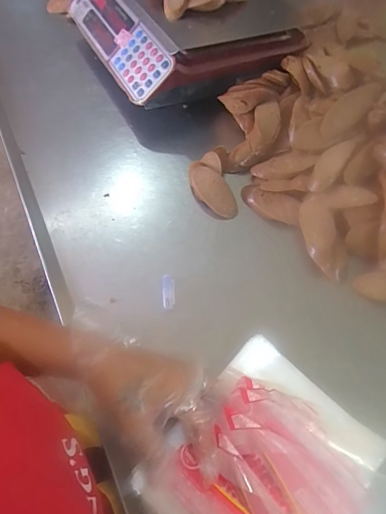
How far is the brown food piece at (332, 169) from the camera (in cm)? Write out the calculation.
Opposite edges: (344, 141), (314, 192)
Actual size ≈ 8.0 cm
Apparent size = √((344 - 314)² + (192 - 141)²) = 59 px
Focal length ≈ 350 px
Distance from the camera = focal length × actual size / apparent size = 350 × 8.0 / 59 = 47.5 cm
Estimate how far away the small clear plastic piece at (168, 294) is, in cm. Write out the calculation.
Opposite edges: (167, 274), (169, 310)
Actual size ≈ 4.3 cm
Apparent size = √((169 - 167)² + (310 - 274)²) = 36 px
Distance from the camera = focal length × actual size / apparent size = 350 × 4.3 / 36 = 41.8 cm
